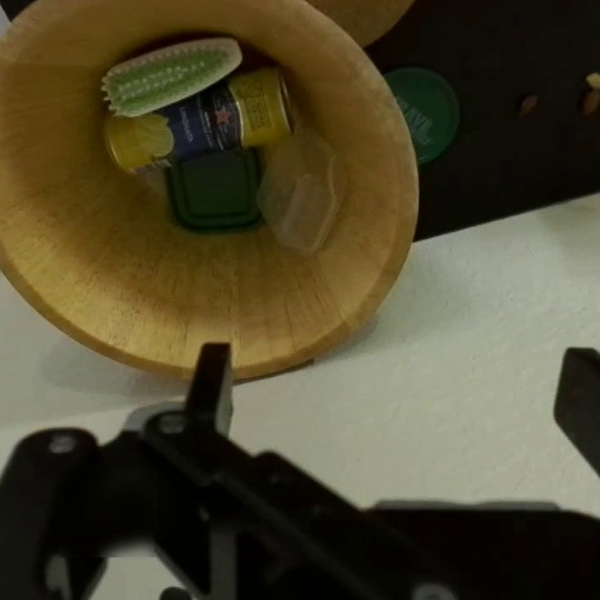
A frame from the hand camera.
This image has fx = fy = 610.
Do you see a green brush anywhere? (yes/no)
Yes.
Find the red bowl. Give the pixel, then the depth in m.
This photo doesn't show any red bowl.
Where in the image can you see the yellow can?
(199, 120)
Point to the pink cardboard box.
I can't spot any pink cardboard box.
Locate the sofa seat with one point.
I'd need a view that shows the sofa seat, and this one doesn't.
